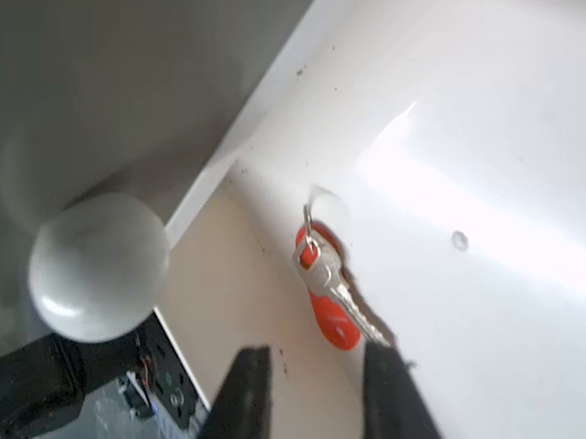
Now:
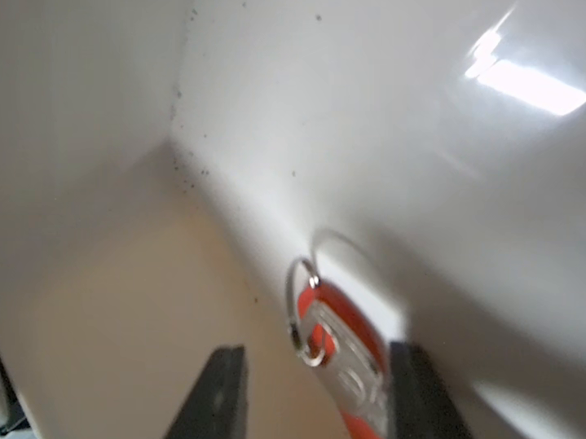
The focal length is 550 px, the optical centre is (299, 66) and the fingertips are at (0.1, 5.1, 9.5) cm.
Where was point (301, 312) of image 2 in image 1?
[297, 242]
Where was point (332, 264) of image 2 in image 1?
[321, 210]
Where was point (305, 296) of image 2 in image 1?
[301, 230]
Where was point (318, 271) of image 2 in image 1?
[312, 214]
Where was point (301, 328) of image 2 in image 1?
[296, 252]
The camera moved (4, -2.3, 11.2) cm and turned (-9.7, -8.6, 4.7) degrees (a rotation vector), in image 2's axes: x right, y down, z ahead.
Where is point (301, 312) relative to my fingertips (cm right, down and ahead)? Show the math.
Same point in image 1: (297, 242)
Lens distortion: small
With the camera's turn undone = (297, 242) rotated by (9.7, 8.6, -4.7) degrees = (389, 141)
Parallax in y = 141 - 312 = -171 px
Pixels from centre = 141 - 66 = 75 px
Depth = (focal length × move down - pixels from centre × move ahead) / parallax = (550 × (-2.3) - 75 × 11.2) / (-171) = (-1265 - 840) / (-171) = -2105 / (-171) = 12.3 cm
Right of the camera ≈ 0.0 cm
Down from the camera ≈ 5.2 cm
Offset = (right, down, depth) - fingertips = (0.0, 5.2, 12.3) - (0.1, 5.1, 9.5) = (-0.1, 0.1, 2.8) cm
Between the fingers? no
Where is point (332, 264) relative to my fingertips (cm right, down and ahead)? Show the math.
Same point in image 1: (321, 210)
Lens distortion: small
With the camera's turn undone = (321, 210) rotated by (9.7, 8.6, -4.7) degrees = (411, 110)
Parallax in y = 110 - 264 = -154 px
Pixels from centre = 110 - 66 = 44 px
Depth = (focal length × move down - pixels from centre × move ahead) / parallax = (550 × (-2.3) - 44 × 11.2) / (-154) = (-1265 - 492.8) / (-154) = -1757.8 / (-154) = 11.4 cm
Right of the camera ≈ 0.7 cm
Down from the camera ≈ 3.8 cm
Offset = (right, down, depth) - fingertips = (0.7, 3.8, 11.4) - (0.1, 5.1, 9.5) = (0.6, -1.3, 1.9) cm
Between the fingers? no
